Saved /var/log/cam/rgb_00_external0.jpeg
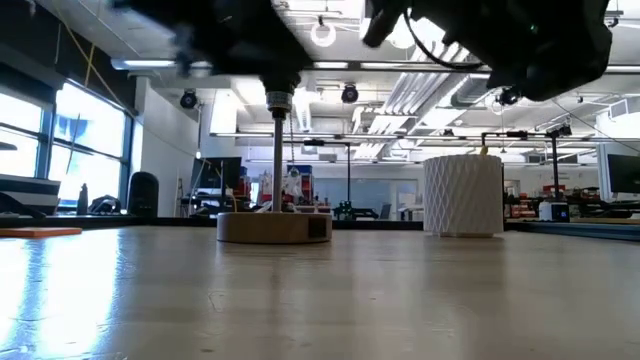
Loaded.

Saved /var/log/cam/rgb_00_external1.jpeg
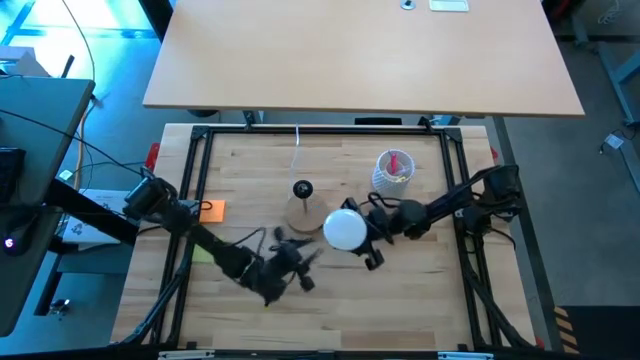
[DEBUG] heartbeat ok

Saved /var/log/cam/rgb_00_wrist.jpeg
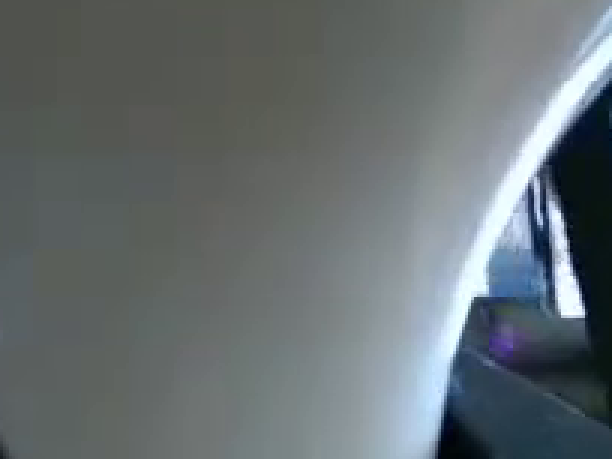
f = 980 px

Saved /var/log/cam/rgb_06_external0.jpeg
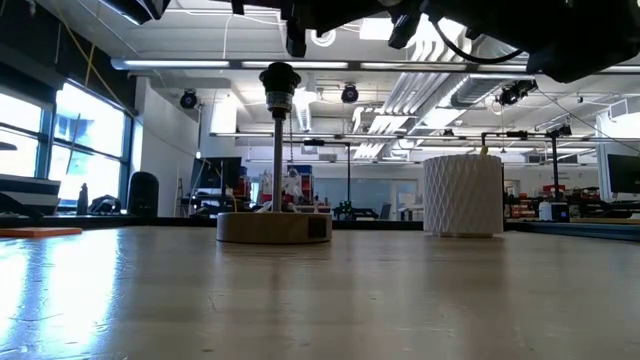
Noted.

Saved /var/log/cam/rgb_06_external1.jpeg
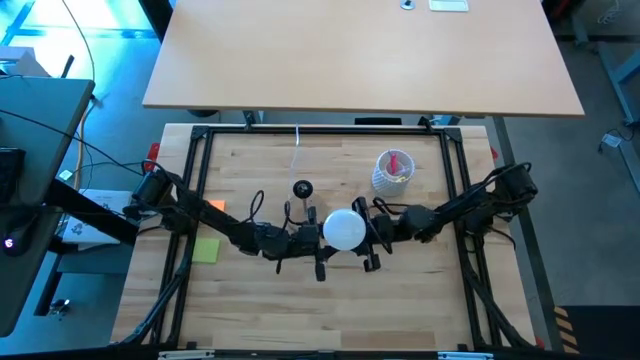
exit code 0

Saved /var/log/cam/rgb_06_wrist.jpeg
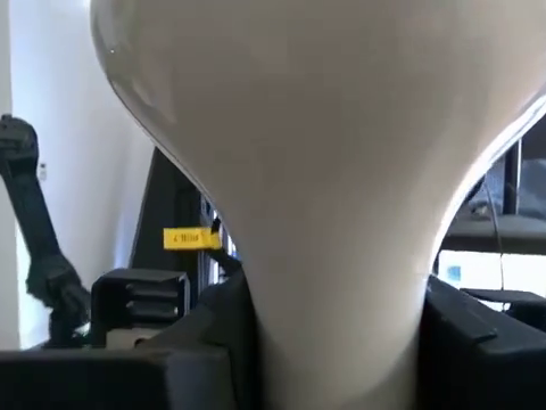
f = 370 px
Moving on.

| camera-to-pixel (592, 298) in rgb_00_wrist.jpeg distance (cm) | 50.8 |
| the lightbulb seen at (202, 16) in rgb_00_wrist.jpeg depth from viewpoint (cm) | 5.6 |
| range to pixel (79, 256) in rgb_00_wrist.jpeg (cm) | 6.3 |
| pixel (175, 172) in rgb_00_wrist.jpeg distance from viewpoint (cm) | 6.1 |
